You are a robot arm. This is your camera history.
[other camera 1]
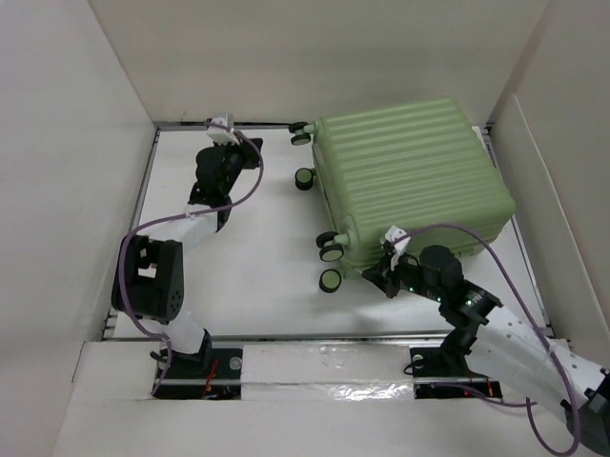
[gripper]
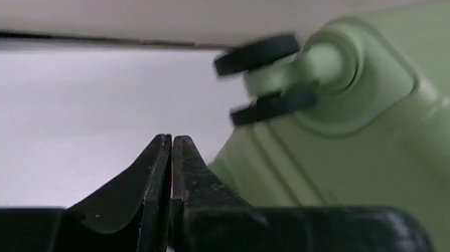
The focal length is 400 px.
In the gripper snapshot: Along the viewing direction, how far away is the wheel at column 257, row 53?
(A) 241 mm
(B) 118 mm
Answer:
(A) 241 mm
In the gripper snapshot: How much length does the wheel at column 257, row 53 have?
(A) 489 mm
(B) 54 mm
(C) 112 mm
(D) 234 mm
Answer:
(B) 54 mm
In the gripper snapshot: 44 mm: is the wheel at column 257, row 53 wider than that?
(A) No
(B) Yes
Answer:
(A) No
